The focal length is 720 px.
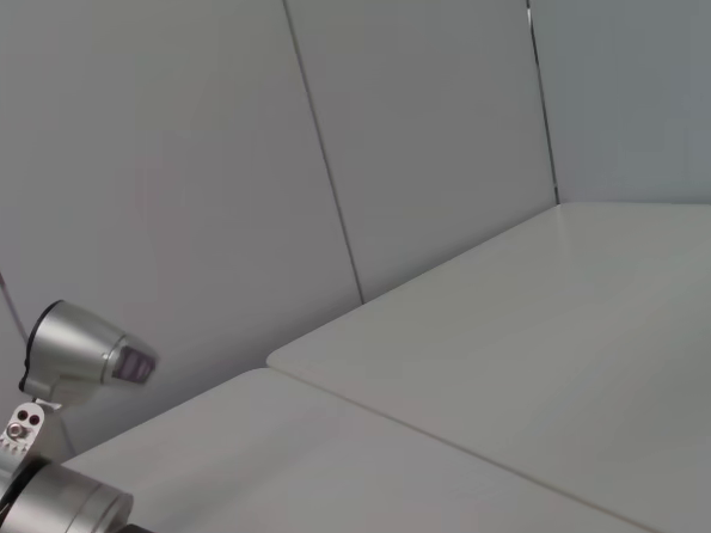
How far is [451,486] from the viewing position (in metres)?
0.544

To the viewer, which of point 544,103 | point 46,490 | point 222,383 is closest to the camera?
point 46,490

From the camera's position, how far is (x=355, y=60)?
91.1 cm

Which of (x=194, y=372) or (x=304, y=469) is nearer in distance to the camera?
(x=304, y=469)

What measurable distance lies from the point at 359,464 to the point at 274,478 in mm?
74

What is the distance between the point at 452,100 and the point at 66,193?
0.518 meters

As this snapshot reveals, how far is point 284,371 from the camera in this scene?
82.0cm

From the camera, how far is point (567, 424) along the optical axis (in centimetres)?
58.2

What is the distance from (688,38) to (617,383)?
0.510 metres

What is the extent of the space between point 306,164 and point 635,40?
463 mm

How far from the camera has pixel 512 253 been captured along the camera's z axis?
99.7 centimetres

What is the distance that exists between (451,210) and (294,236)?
0.830 feet

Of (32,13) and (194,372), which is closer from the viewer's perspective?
(32,13)

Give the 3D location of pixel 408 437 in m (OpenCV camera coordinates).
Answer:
(0.045, 0.148, 0.623)

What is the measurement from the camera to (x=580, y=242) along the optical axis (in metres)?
0.975

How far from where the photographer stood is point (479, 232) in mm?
1078

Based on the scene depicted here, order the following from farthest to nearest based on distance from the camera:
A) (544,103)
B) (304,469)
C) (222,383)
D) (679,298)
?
1. (544,103)
2. (222,383)
3. (679,298)
4. (304,469)

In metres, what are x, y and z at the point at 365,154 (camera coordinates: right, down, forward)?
(0.013, -0.146, 0.945)

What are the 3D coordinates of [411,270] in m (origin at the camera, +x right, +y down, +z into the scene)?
(0.080, 0.006, 1.024)

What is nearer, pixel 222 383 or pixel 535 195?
pixel 222 383

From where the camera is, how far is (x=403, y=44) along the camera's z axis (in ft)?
3.093

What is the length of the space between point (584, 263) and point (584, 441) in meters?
0.384

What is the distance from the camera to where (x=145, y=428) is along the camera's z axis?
77.6cm
